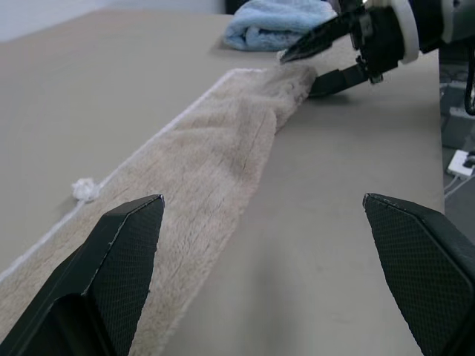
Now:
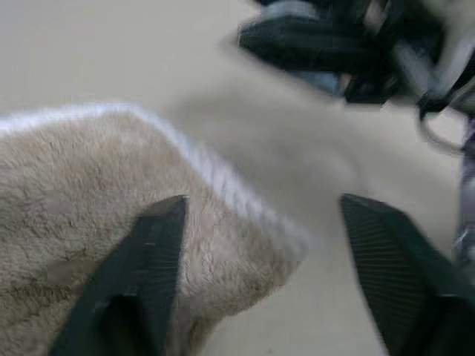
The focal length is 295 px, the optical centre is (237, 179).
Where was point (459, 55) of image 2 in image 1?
out of view
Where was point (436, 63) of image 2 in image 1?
out of view
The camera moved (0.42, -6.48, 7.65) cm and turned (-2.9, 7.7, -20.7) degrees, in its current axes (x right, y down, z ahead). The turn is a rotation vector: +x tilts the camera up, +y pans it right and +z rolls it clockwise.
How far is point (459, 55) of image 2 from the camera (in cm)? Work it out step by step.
In image 1: out of view, so can't triangulate
Estimated depth ≈ 14.0 cm
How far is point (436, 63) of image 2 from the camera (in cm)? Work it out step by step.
In image 1: out of view, so can't triangulate
Estimated depth ≈ 14.7 cm
